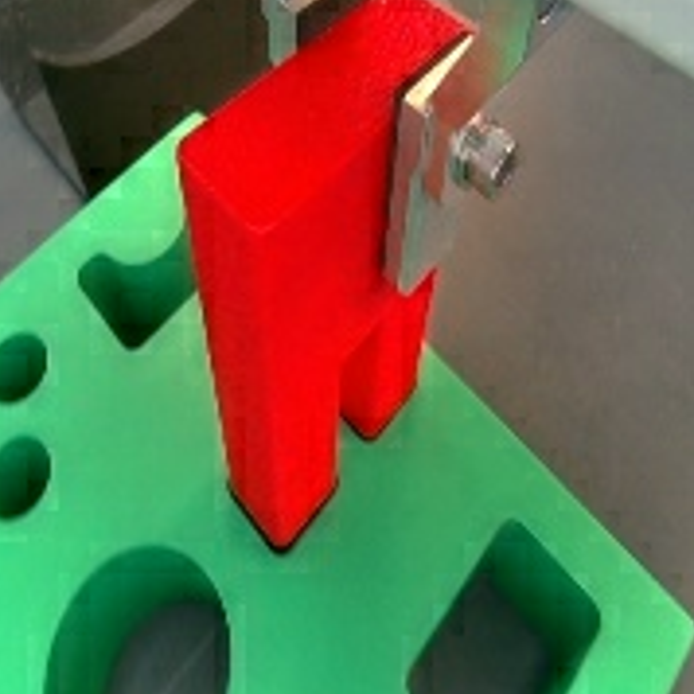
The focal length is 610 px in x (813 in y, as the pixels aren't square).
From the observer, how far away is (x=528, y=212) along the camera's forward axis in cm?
30.4

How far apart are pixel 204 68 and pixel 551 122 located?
18.3 centimetres

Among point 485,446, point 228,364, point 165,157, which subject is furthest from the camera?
point 165,157

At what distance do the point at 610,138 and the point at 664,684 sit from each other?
0.220 m

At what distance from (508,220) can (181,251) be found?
15.9 cm

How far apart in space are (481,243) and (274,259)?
0.668 ft

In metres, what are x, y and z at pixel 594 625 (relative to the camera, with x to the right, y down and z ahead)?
(0.074, 0.062, 0.185)

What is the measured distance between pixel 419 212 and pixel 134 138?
207 mm

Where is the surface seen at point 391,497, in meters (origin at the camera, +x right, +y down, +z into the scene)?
(0.014, 0.035, 0.194)

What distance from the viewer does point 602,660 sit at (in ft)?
0.579

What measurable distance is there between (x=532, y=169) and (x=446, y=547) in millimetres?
182

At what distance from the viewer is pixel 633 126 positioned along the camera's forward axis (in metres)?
0.327

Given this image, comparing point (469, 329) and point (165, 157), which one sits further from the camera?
point (469, 329)

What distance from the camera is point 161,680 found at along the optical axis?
0.217 meters

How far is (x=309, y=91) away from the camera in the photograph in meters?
0.119

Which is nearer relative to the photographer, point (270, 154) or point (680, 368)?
point (270, 154)

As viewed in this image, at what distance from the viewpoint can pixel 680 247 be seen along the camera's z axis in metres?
0.297

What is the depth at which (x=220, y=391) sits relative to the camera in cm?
15.2

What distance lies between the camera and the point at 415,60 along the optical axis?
12.4 centimetres

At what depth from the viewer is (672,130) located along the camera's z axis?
32.7cm

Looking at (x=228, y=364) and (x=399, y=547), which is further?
(x=399, y=547)

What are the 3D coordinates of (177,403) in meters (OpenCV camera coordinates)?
(-0.057, 0.014, 0.205)

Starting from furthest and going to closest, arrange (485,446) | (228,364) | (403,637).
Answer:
(485,446), (403,637), (228,364)
